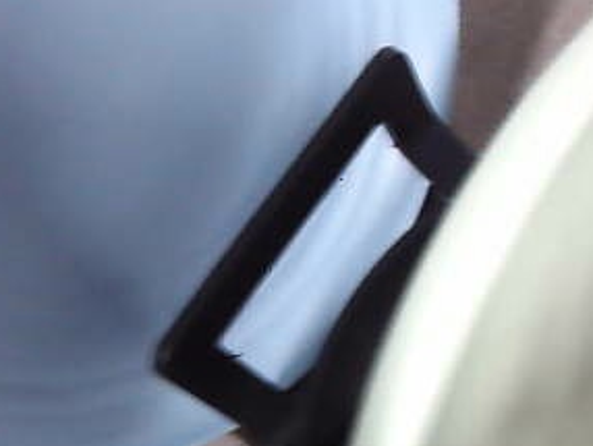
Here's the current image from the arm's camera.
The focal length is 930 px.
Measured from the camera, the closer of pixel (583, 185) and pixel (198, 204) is pixel (583, 185).
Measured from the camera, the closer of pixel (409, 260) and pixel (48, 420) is pixel (48, 420).
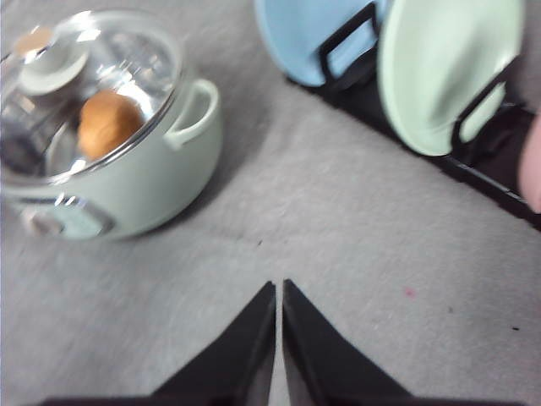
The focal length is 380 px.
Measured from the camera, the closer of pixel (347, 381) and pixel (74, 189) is pixel (347, 381).
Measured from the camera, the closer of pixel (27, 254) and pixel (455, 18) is pixel (455, 18).
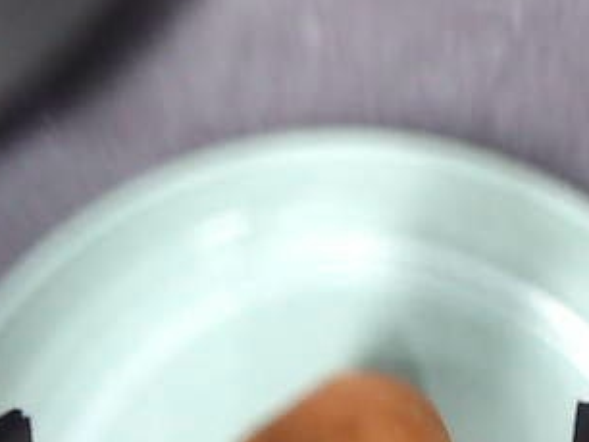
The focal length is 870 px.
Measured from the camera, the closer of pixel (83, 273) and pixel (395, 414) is pixel (395, 414).
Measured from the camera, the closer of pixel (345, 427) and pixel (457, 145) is pixel (345, 427).
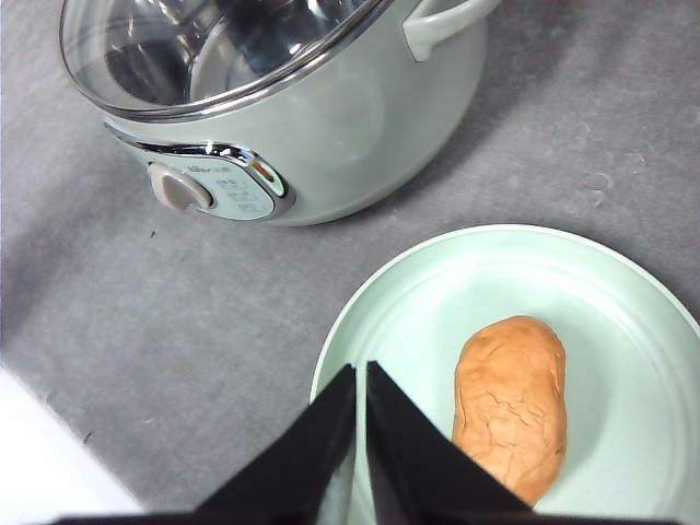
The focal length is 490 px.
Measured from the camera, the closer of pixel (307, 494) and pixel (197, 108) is pixel (307, 494).
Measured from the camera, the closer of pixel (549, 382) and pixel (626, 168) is pixel (549, 382).
